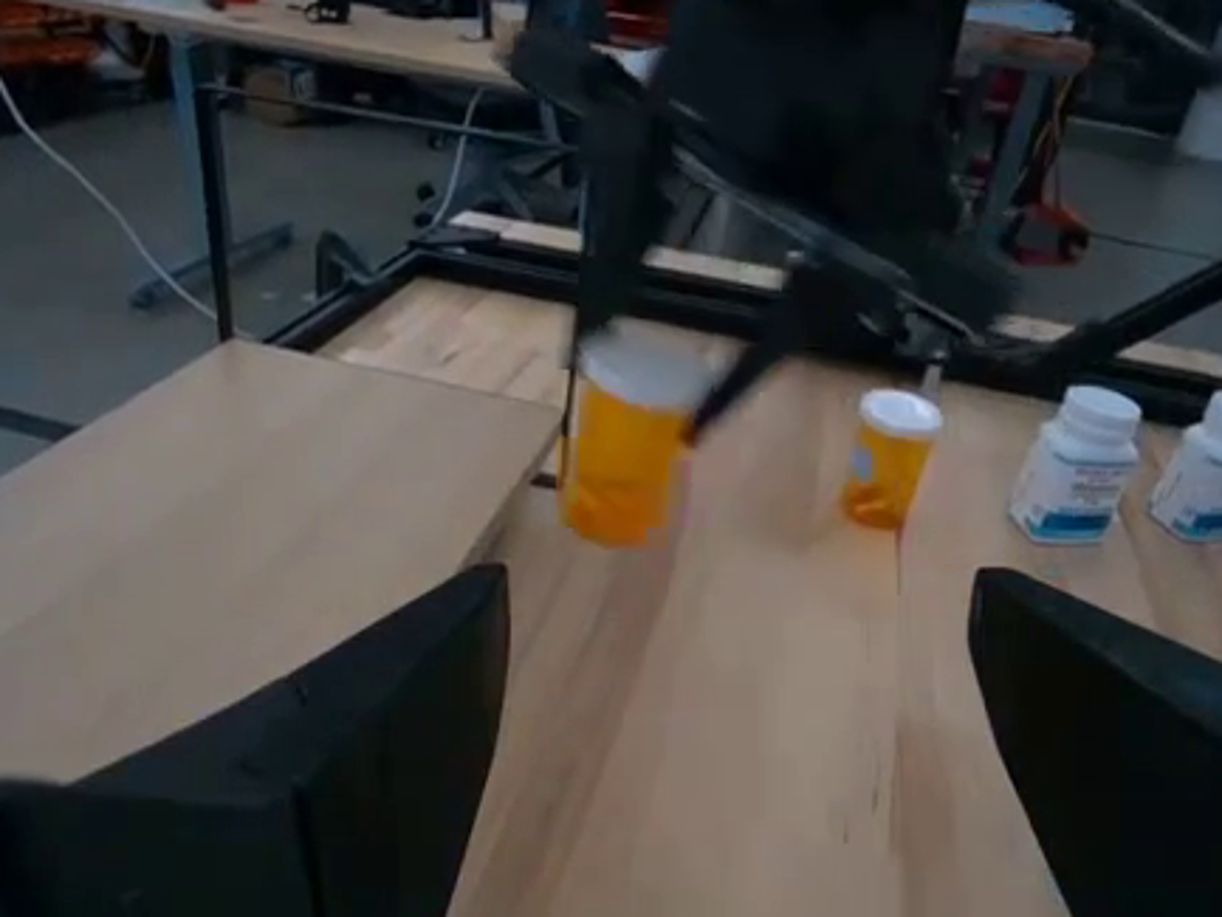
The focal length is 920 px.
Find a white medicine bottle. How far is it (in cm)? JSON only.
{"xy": [1085, 452], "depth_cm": 49.3}
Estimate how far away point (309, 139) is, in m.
3.891
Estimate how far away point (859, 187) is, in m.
0.263
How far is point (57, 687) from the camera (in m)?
0.288
